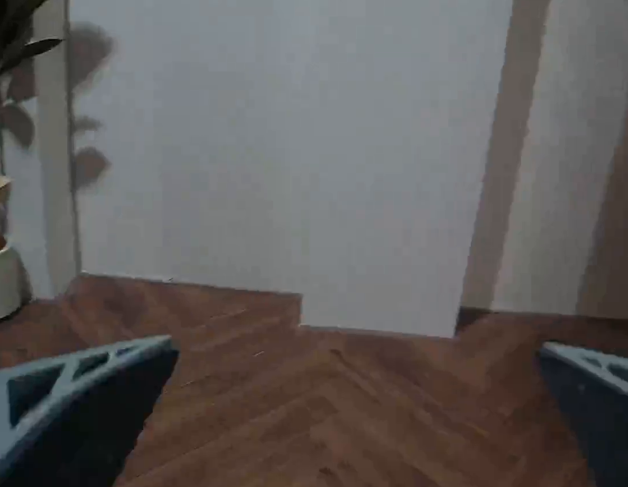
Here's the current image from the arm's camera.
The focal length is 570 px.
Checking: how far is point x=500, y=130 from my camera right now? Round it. ~169 cm
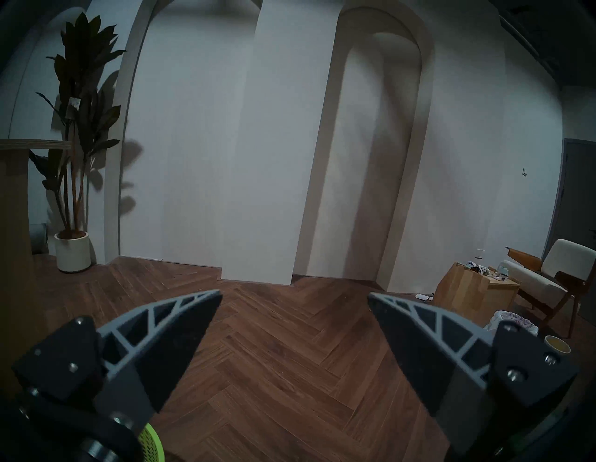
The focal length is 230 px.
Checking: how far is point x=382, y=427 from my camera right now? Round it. ~65 cm
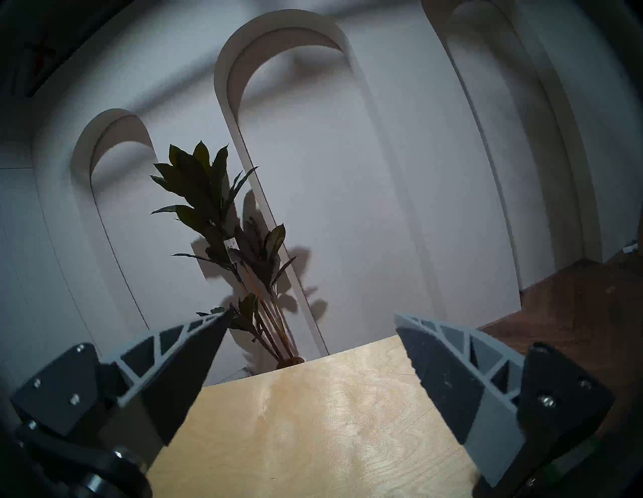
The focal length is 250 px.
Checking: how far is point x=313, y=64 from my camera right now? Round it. ~139 cm
